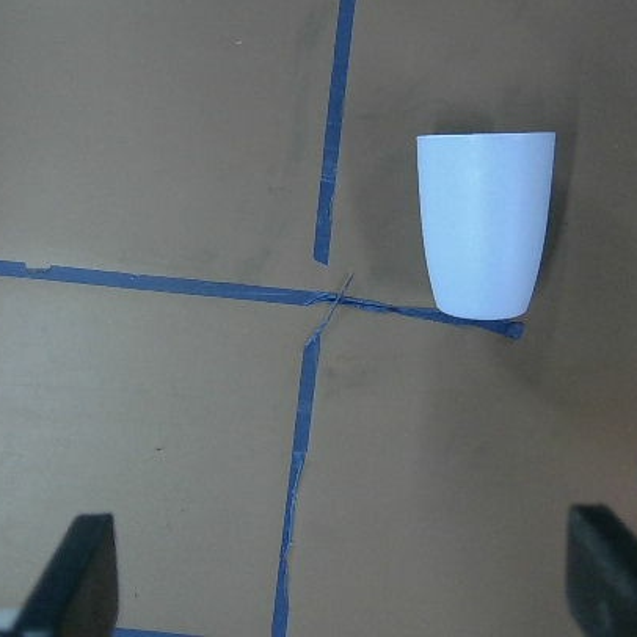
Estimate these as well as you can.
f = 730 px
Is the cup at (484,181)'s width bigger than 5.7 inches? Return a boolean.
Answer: False
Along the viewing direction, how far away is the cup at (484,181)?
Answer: 15.7 inches.
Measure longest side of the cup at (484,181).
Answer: 4.1 inches.
